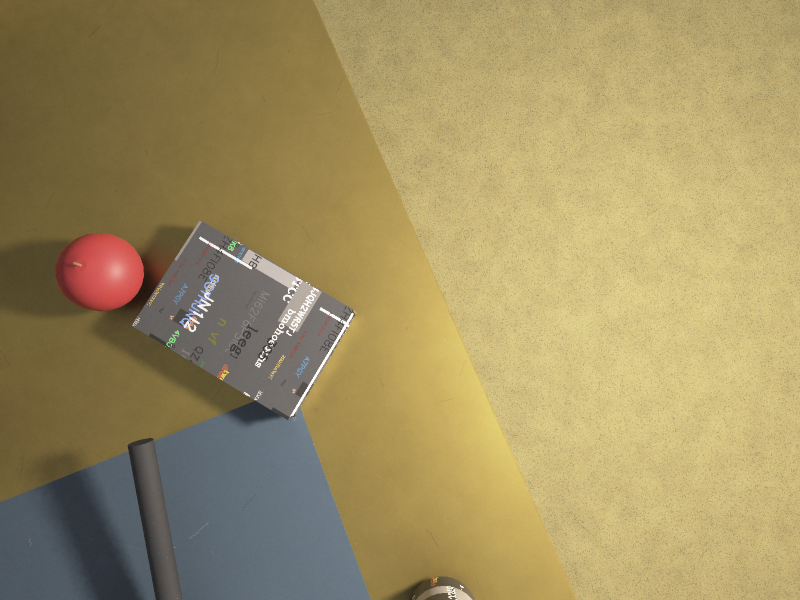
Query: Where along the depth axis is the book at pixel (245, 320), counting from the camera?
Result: It's roughly 0.552 meters from the lens.
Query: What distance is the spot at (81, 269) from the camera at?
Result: 0.521 meters.
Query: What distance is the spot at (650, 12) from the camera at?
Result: Maybe 1.507 meters.
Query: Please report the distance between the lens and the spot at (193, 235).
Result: Roughly 0.563 meters from the viewpoint.
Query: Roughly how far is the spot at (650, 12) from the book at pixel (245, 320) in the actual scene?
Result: They're about 1.500 meters apart.
